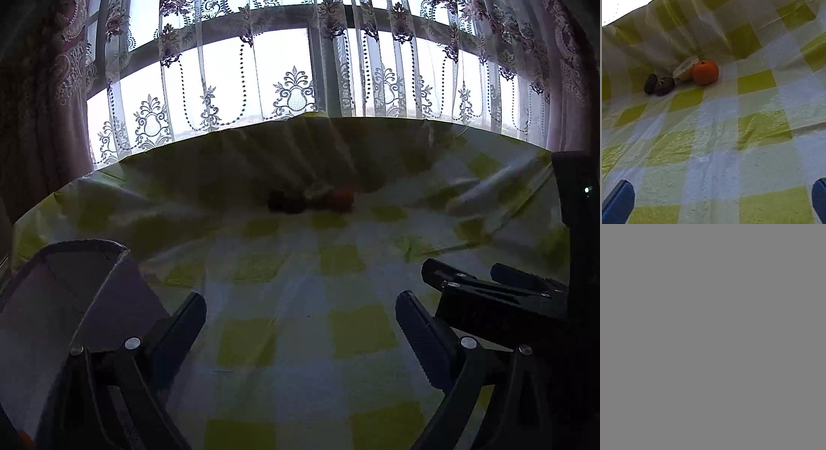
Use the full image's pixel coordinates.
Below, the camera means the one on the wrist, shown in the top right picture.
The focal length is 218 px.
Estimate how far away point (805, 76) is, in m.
0.287
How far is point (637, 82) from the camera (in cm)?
43.9
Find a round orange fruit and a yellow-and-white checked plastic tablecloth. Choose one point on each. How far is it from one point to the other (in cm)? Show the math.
Round orange fruit: at (705, 71), depth ≈ 35.1 cm
Yellow-and-white checked plastic tablecloth: at (760, 136), depth ≈ 22.8 cm
Offset in the image plane ≈ 11.9 cm
Depth offset = 35.1 - 22.8 = 12.3 cm
Straight-line distance = √(offset in the image plane² + depth offset²) = √(11.9² + 12.3²) = 17.1 cm
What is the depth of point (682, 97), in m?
0.359
